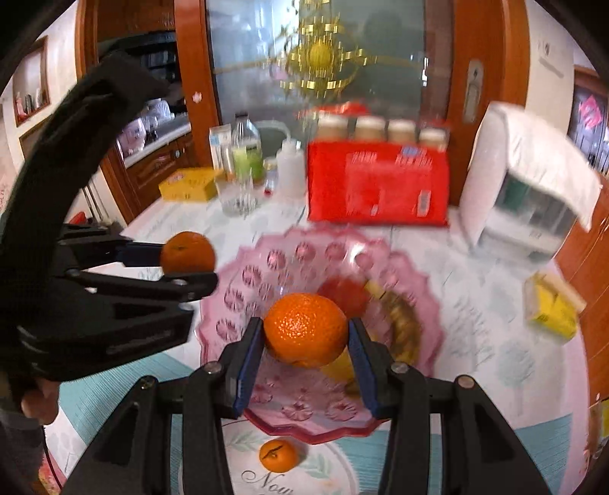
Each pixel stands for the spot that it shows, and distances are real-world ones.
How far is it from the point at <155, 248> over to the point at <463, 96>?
Approximately 605 mm

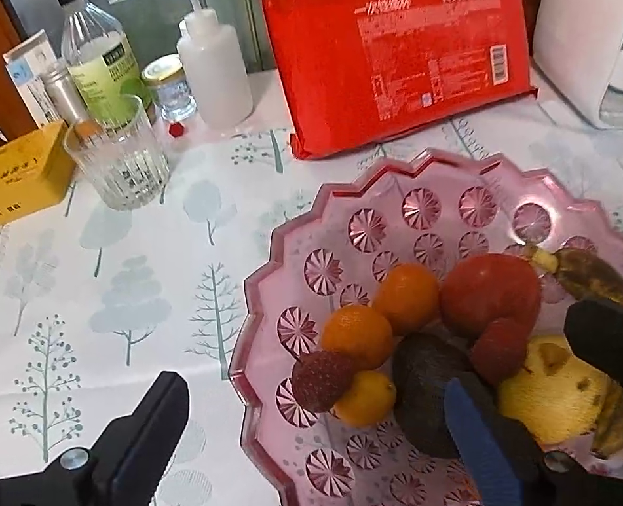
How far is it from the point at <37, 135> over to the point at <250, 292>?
Approximately 392 mm

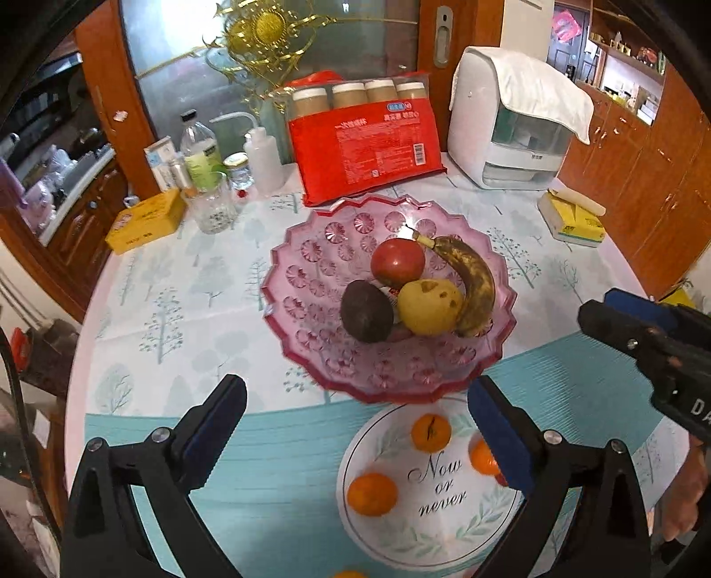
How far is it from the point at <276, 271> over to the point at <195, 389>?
Approximately 179 mm

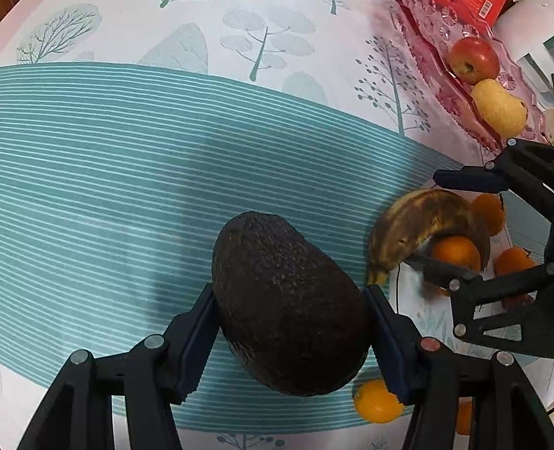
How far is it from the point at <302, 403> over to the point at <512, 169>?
Approximately 206 mm

